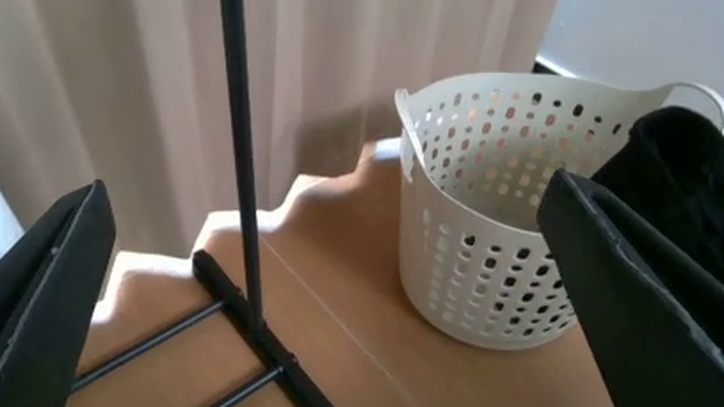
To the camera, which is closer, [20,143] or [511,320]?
[20,143]

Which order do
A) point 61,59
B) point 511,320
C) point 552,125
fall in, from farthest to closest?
point 552,125 > point 511,320 > point 61,59

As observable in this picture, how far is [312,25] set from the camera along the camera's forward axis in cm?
97.9

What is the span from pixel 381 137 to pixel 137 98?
62.5cm

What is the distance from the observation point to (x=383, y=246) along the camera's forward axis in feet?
3.803

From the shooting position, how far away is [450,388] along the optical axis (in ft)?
3.123

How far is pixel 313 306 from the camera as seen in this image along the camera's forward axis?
1042 mm

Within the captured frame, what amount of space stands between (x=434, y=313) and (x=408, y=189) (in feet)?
0.828

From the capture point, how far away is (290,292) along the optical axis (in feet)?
3.480

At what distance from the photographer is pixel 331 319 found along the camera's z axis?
1.026 metres

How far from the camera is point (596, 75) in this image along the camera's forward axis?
141.5 cm

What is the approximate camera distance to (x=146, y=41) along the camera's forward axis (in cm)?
76.1

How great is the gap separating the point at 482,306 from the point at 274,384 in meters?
0.349

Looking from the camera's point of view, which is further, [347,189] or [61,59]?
[347,189]

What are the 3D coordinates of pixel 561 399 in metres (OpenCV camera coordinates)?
(0.311, 0.311, 0.960)

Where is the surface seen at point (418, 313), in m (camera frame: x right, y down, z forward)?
(0.096, 0.196, 1.052)

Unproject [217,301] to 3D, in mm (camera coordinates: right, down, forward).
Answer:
(-258, 173, 1008)

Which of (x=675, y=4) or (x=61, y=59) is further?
(x=675, y=4)

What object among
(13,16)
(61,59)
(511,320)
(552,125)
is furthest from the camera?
(552,125)

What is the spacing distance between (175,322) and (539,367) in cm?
62.4

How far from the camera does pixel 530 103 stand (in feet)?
3.476

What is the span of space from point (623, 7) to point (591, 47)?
0.111 metres

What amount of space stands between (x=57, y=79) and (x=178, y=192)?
0.280 meters
